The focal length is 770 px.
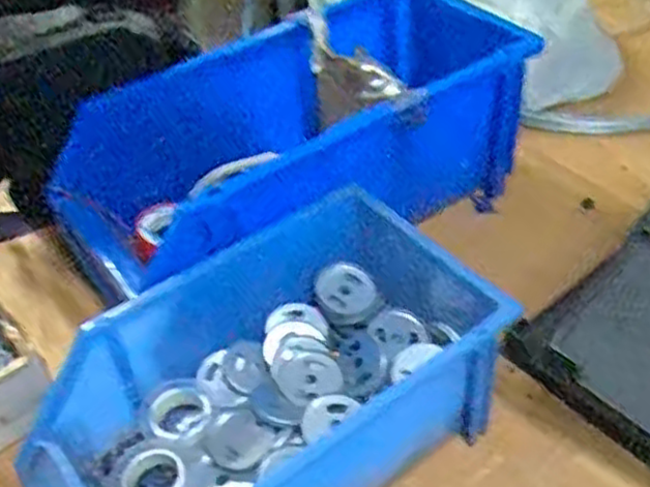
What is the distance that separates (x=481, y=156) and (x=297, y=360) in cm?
28.5

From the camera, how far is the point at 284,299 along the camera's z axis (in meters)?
0.662

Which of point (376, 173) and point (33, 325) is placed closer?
point (376, 173)

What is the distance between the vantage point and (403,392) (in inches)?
19.74

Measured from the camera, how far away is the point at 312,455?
476mm

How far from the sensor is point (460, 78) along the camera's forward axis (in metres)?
0.677

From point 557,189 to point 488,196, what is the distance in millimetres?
79

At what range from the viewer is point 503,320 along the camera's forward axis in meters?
0.548

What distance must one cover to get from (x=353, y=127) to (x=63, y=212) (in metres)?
0.307

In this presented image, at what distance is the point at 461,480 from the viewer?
591 millimetres

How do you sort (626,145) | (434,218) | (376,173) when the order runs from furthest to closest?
(626,145)
(434,218)
(376,173)

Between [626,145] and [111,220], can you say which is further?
[626,145]

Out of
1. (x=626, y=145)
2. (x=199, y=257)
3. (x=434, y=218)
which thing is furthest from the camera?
(x=626, y=145)

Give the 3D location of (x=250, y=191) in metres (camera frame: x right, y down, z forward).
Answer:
(-0.057, -0.040, 0.599)

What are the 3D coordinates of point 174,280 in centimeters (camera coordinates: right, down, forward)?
(-11.4, 2.8, 58.4)

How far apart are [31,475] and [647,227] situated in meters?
0.497

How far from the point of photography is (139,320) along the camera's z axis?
0.581 meters

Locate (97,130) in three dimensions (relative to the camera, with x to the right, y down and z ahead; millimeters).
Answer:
(-206, -102, 698)

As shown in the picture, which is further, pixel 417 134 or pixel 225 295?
pixel 417 134

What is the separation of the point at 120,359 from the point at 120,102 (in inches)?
9.34

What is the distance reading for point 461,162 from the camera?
29.26 inches

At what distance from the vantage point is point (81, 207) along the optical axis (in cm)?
75.7

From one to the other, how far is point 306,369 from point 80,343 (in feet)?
0.591
